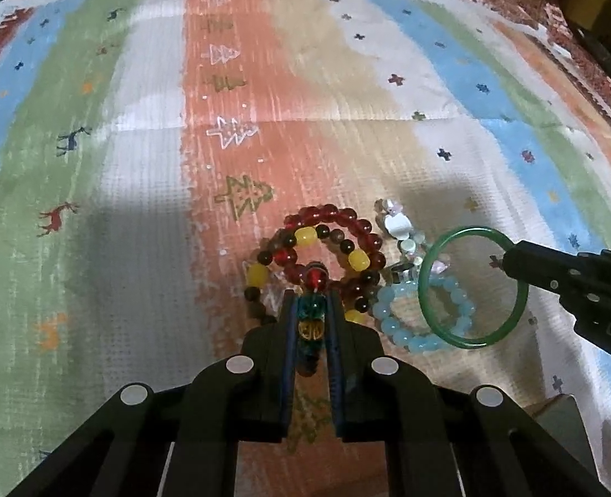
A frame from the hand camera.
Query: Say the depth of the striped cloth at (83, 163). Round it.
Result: About 22 centimetres from the camera.
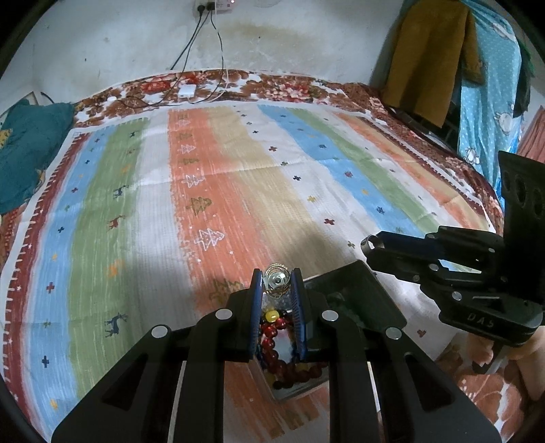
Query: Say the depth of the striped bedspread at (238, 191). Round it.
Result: About 35 centimetres from the camera.
